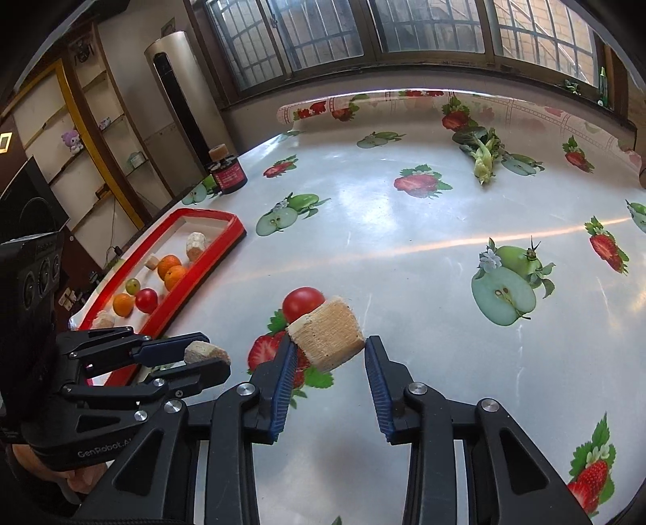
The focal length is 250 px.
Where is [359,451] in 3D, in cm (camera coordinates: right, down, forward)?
(1.9, 10.7, 12.6)

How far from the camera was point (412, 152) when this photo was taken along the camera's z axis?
353 mm

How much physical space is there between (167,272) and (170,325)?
6.2 cm

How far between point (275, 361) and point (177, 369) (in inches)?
2.97

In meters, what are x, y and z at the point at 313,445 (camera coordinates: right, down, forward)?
(-0.010, 0.108, 0.134)

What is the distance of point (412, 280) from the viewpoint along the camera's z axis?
0.649 feet

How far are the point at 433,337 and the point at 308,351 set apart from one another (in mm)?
98

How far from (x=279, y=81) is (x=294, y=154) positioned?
1479 millimetres

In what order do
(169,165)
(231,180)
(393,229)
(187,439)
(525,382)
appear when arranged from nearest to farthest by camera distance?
(187,439)
(525,382)
(393,229)
(231,180)
(169,165)

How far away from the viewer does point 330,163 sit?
387 mm

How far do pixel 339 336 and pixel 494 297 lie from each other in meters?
0.137

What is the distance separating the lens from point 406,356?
15.9 cm

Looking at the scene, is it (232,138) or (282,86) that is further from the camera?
(232,138)

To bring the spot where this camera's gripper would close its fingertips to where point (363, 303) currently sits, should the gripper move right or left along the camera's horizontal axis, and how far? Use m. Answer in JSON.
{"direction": "right", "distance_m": 0.026}

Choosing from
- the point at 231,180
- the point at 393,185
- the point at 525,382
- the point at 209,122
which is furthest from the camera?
the point at 209,122

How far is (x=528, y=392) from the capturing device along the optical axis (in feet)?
0.370

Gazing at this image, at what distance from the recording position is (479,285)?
0.176 meters

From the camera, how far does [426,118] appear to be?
41.0 cm

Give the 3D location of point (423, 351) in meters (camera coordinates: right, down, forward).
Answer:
(0.065, 0.051, 0.158)

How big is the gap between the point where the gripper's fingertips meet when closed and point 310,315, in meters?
0.024

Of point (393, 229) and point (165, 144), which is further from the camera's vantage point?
point (165, 144)

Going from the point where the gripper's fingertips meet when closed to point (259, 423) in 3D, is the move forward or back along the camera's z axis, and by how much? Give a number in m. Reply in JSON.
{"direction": "back", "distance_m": 0.061}

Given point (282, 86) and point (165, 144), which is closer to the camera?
point (282, 86)

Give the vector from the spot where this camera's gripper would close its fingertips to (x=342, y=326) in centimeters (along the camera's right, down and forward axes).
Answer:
(0.5, -1.4, -1.4)

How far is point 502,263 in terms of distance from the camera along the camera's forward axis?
0.182m

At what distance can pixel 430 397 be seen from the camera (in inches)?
2.93
